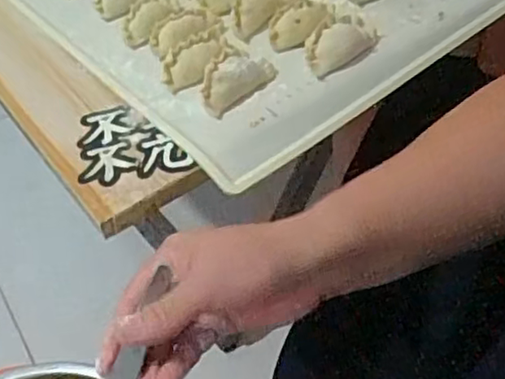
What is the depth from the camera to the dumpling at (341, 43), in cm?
45.4
